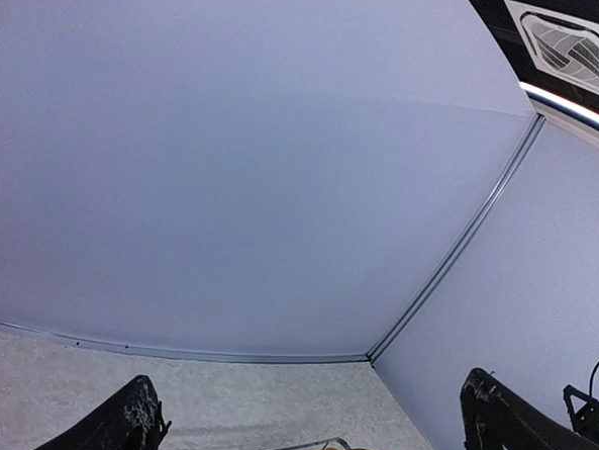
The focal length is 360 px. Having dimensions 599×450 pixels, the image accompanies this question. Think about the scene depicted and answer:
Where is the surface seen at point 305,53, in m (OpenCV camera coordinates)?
(0.009, -0.260, 0.499)

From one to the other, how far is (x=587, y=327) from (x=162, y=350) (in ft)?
3.31

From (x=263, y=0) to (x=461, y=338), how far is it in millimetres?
966

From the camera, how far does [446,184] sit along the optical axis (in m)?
0.83

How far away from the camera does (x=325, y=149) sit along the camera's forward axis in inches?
24.21

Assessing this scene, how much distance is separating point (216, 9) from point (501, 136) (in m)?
0.79

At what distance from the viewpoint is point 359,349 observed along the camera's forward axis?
108.4cm

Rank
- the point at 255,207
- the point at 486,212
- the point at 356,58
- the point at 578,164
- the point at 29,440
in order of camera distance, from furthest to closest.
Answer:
1. the point at 486,212
2. the point at 578,164
3. the point at 255,207
4. the point at 356,58
5. the point at 29,440

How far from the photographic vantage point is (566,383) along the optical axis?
66.1 centimetres

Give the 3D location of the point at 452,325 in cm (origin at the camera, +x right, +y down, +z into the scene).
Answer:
(45.1, 29.8, 96.5)

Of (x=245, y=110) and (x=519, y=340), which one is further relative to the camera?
(x=519, y=340)

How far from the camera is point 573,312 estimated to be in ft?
2.31

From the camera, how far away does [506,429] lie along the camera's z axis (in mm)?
66

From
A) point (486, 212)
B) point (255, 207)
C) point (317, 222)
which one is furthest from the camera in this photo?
point (486, 212)

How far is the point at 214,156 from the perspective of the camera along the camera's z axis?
1.739ft

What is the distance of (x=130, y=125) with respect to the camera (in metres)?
0.44

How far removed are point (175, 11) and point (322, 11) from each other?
8.54 inches

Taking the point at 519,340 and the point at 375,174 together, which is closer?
the point at 375,174

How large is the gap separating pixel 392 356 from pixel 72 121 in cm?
108.1

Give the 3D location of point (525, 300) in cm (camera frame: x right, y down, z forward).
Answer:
(60.9, 20.7, 81.4)

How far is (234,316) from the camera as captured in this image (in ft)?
2.43

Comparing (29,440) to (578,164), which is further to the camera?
(578,164)

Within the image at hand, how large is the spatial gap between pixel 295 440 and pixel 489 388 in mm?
697
